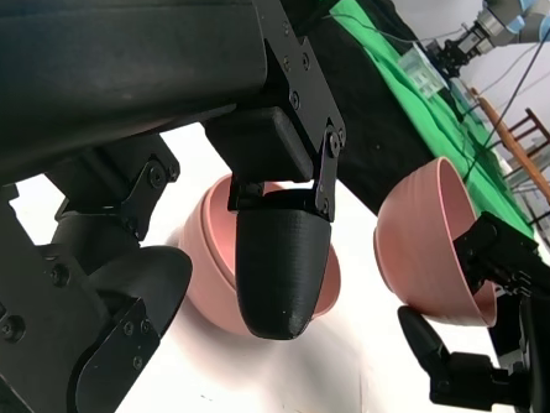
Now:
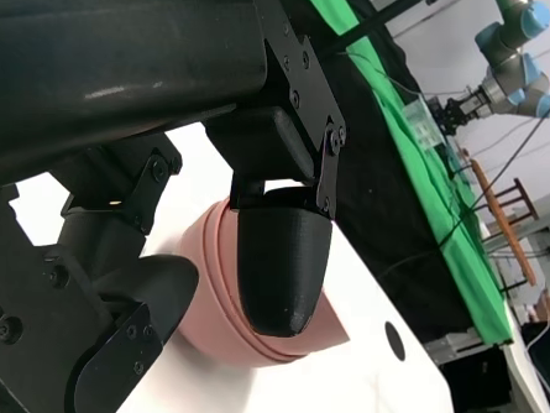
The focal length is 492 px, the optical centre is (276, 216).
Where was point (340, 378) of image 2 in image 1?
[371, 334]
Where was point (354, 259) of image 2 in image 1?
[371, 220]
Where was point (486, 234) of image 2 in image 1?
[507, 170]
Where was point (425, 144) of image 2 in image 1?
[427, 91]
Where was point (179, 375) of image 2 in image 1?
[208, 352]
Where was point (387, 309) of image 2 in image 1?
hidden
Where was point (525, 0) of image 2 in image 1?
out of view
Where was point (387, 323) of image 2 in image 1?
hidden
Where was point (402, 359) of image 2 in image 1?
hidden
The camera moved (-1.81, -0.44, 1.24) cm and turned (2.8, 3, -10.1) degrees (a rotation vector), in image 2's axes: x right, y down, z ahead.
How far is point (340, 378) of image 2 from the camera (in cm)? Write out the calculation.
In image 1: (371, 334)
Lens distortion: small
Without the rotation = (371, 334) rotated by (-2.8, -3, 10.1) degrees = (321, 371)
Disparity in x = 321 - 340 = -19 px
Pixels from centre = 321 - 276 = 45 px
Depth = (focal length * move right - pixels from centre * move ahead) / disparity = (492 * (-1.81) - 45 * 1.24) / (-19) = (-890.52 - 55.8) / (-19) = -946.32 / (-19) = 49.8 cm
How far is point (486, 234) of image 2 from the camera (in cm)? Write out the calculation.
In image 1: (507, 170)
Lens distortion: small
Without the rotation = (507, 170) rotated by (-2.8, -3, 10.1) degrees = (478, 233)
Disparity in x = 478 - 486 = -8 px, too small to triangulate
Depth by eye: about 185.6 cm
